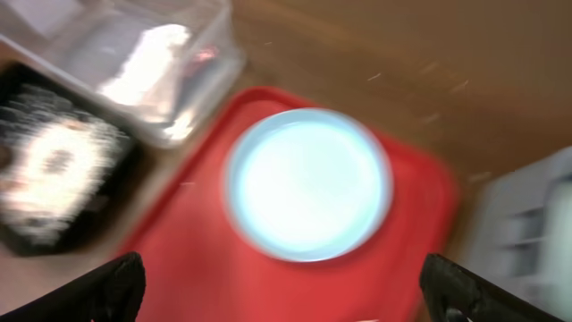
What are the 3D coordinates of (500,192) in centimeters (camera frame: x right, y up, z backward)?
(23.6, -3.6, -31.2)

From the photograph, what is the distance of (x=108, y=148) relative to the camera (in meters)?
0.392

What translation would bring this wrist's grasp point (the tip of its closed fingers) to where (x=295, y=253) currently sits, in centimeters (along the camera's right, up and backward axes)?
(1.3, -6.5, -21.5)

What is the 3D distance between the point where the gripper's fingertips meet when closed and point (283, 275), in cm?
23.6

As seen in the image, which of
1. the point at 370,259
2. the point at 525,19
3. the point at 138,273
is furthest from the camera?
the point at 525,19

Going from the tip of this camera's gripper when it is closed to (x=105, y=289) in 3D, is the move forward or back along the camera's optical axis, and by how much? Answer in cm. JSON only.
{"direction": "back", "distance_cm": 2.0}

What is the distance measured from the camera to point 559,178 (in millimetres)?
241

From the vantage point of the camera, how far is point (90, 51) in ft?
1.530

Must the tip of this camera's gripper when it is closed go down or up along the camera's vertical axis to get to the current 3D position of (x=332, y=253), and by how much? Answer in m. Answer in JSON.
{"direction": "down", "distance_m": 0.062}

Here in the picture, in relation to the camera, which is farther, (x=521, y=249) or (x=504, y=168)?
(x=504, y=168)

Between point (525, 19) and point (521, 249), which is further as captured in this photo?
point (525, 19)

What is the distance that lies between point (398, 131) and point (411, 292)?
0.191 metres

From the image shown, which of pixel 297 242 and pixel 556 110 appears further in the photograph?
pixel 556 110

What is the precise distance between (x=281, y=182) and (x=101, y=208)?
0.726 feet

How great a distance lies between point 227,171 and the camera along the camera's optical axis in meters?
0.347

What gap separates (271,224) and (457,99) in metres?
0.298

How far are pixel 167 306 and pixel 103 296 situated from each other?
0.905 feet

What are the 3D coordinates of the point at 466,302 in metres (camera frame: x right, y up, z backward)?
(0.046, -0.036, -0.073)

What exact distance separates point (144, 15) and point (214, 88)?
21.2cm

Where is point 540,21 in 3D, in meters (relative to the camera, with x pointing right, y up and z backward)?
(0.318, 0.172, -0.357)

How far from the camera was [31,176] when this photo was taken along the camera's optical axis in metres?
0.379

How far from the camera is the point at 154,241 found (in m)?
0.339

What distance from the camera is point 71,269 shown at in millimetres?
333

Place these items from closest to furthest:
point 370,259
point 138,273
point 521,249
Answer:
point 138,273 < point 521,249 < point 370,259

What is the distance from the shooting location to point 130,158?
357 mm

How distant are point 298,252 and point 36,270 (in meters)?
0.307

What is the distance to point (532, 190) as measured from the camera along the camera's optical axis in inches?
10.36
